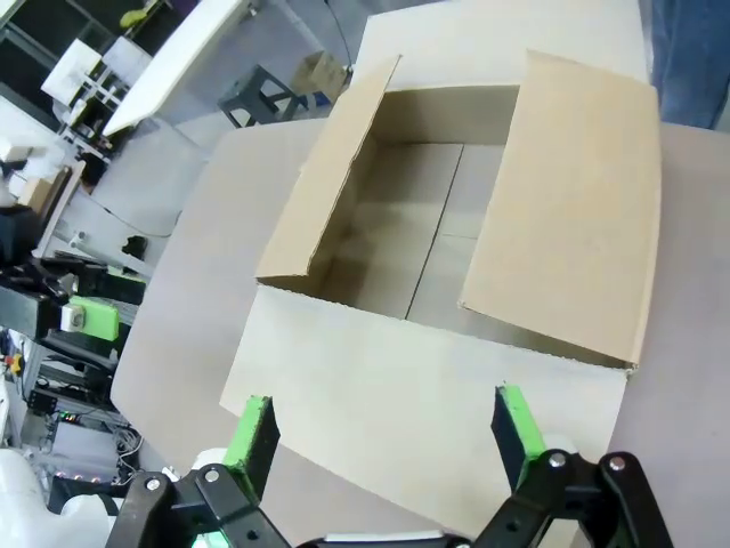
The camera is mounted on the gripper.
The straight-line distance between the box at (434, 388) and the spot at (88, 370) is 233.3 centimetres.
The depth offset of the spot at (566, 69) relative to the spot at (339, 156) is -8.0 centimetres.
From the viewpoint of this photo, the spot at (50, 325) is 20.9 centimetres away.
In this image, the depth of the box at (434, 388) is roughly 28.6 centimetres.
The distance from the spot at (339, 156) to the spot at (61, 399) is 202.0 centimetres.
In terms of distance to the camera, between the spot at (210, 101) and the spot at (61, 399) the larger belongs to the spot at (210, 101).
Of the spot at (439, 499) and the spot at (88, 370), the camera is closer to the spot at (439, 499).
